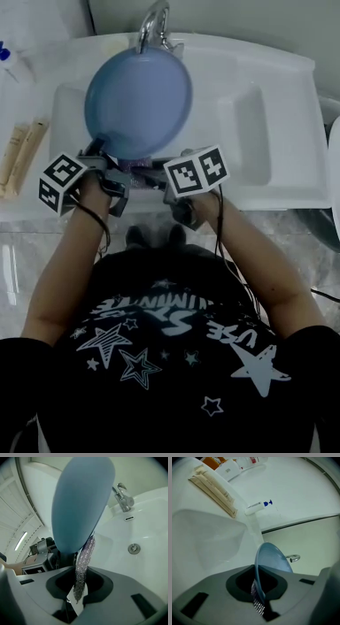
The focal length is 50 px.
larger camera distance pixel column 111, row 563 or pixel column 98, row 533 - Pixel column 98, row 533
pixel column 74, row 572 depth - 87 millimeters
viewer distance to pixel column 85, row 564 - 87 millimeters
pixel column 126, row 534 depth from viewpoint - 245 millimeters
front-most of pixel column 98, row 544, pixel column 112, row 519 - Pixel column 112, row 519
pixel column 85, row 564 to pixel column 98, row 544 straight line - 340 millimeters
